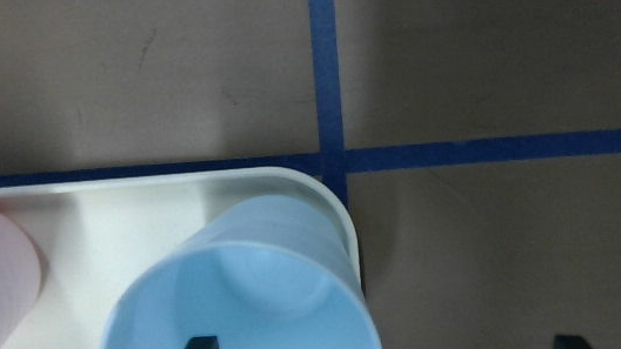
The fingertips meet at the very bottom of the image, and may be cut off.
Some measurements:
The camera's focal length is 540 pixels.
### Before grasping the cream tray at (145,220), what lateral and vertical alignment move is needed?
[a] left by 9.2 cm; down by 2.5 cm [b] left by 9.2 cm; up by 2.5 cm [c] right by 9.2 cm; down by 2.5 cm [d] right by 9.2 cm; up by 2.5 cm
[b]

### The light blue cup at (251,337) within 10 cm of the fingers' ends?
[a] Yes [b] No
[a]

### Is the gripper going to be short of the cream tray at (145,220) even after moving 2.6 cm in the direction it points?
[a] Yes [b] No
[a]

